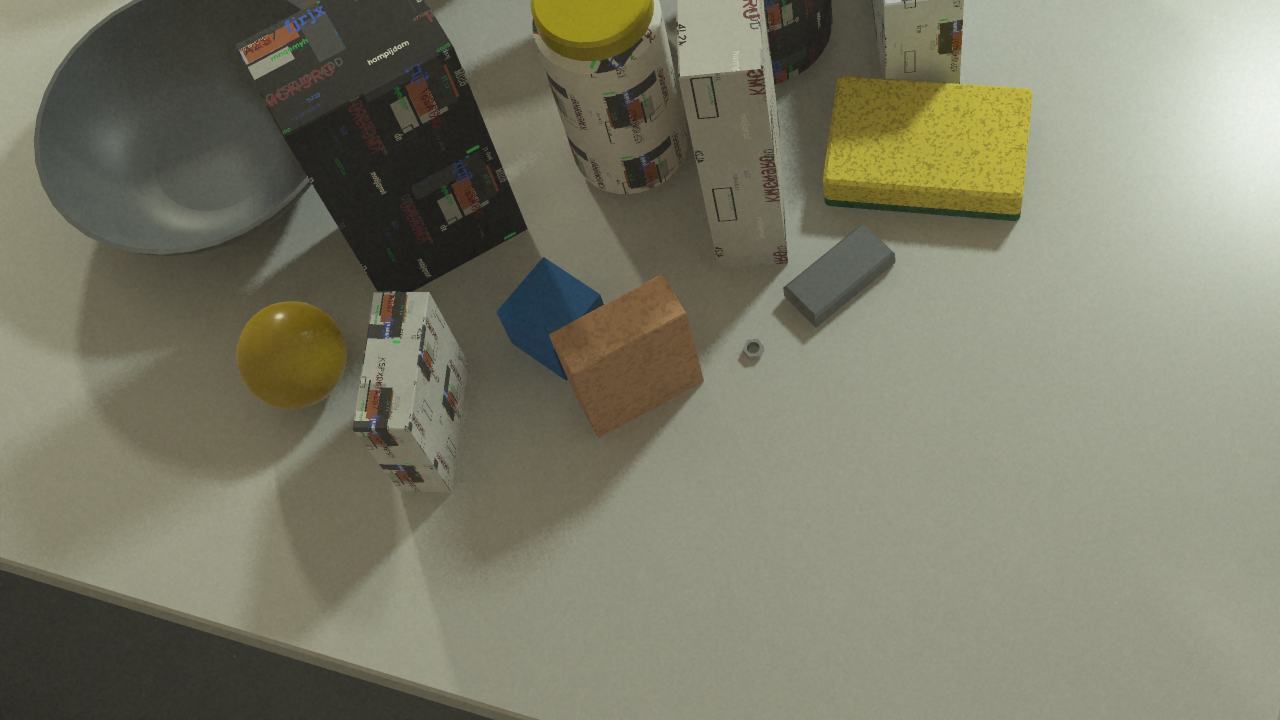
Input: i need the depth for the sponge at pixel (928, 148)
(in cm)
Output: Approx. 91.9 centimetres.
Input: please estimate depth for the box at pixel (386, 135)
(in cm)
Output: Approx. 83.3 centimetres.
Input: Less than 160 centimetres between the lens and the block at pixel (545, 311)? Return a boolean.
Output: True
Input: How far from the camera would you say point (1265, 376) is? (in cm)
Output: Approx. 87.0 centimetres.
